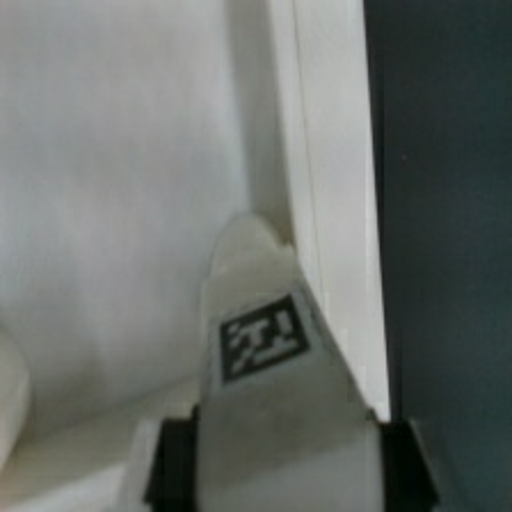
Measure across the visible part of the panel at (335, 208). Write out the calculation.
Physical size ~ 2.8 cm
Endpoints: (293, 213), (375, 205)
Apparent size = sqrt((375 - 293)**2 + (213 - 205)**2) = 82 px
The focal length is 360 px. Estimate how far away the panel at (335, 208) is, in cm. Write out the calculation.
Distance from the camera = focal length * physical size / apparent size = 360 * 2.8 / 82 = 12.3 cm
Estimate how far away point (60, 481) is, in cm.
14.3
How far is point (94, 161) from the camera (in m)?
0.143
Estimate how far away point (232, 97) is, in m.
0.141
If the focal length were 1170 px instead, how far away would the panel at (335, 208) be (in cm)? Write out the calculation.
Distance from the camera = focal length * physical size / apparent size = 1170 * 2.8 / 82 = 40.0 cm
